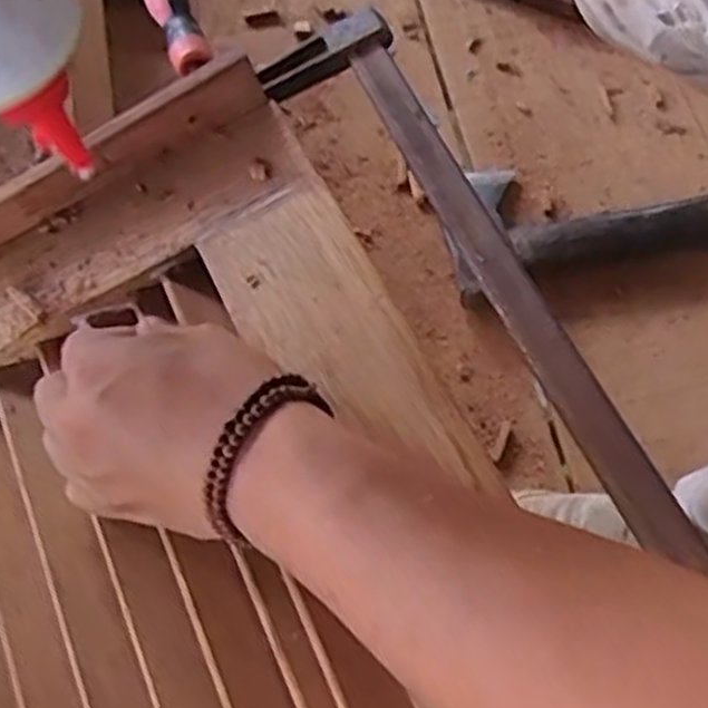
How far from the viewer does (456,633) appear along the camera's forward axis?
0.24 m

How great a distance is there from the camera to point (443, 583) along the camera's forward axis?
0.25 metres

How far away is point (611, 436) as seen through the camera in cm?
35.7

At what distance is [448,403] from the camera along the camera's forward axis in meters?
0.36

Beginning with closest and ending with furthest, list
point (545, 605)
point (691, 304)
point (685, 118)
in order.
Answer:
1. point (545, 605)
2. point (691, 304)
3. point (685, 118)

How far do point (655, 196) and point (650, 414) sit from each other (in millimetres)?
180

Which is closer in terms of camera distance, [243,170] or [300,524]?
[300,524]

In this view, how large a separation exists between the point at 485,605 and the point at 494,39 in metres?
0.61

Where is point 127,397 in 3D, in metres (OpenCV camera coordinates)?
(-0.085, 0.016, 0.329)

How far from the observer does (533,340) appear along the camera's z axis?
0.38 meters

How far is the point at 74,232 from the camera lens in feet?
1.46

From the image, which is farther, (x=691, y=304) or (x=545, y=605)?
(x=691, y=304)

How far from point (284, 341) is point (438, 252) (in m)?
0.30

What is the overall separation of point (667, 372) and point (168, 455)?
0.41 meters

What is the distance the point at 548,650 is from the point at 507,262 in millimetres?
208

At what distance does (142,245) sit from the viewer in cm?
43.2

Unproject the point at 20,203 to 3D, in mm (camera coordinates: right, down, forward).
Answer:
(-165, -75, 437)

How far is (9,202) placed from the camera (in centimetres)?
44.2

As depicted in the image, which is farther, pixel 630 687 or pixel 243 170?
pixel 243 170

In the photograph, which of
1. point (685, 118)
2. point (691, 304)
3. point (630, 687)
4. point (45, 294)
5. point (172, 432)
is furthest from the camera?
point (685, 118)

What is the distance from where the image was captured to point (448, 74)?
72.5 centimetres

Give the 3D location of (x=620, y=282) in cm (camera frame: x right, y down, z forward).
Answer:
(19.8, -5.3, 62.2)

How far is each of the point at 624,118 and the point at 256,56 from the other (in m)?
0.33
